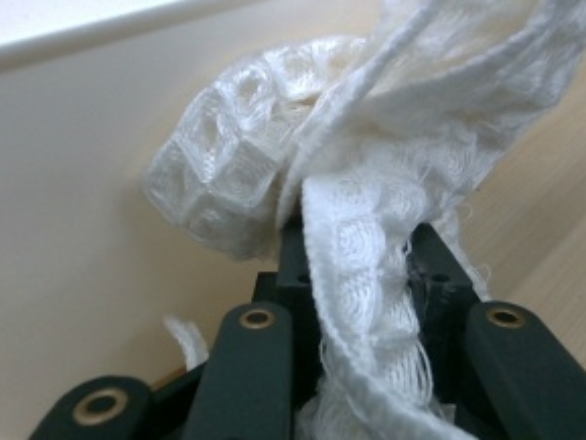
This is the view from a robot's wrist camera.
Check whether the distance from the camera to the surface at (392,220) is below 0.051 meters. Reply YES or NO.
NO
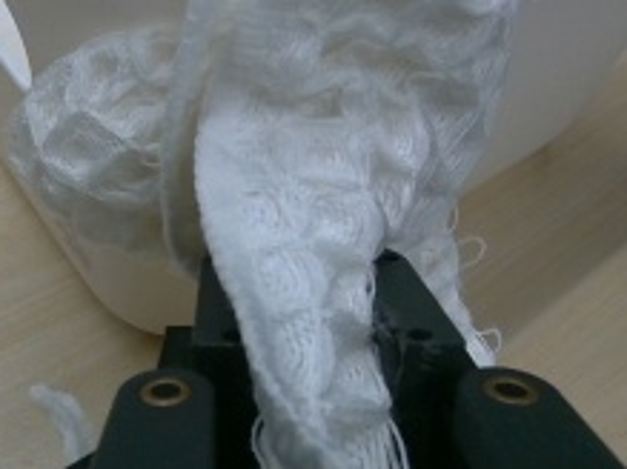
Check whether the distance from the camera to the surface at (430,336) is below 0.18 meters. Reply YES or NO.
YES
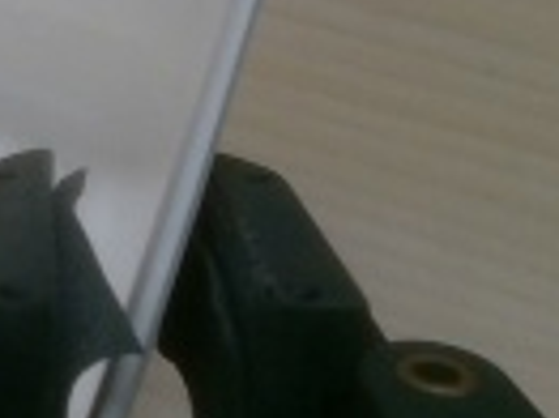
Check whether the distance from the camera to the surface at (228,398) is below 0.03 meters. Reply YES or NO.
NO
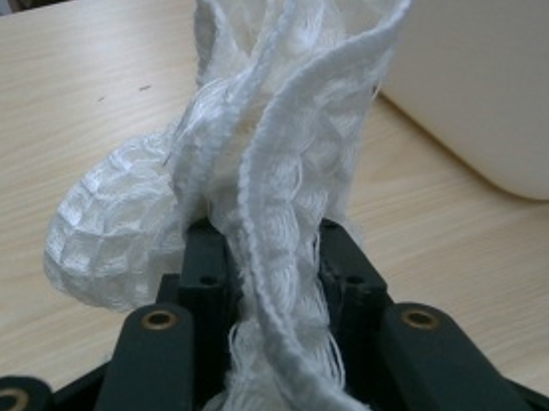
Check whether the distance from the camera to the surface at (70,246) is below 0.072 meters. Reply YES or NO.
NO
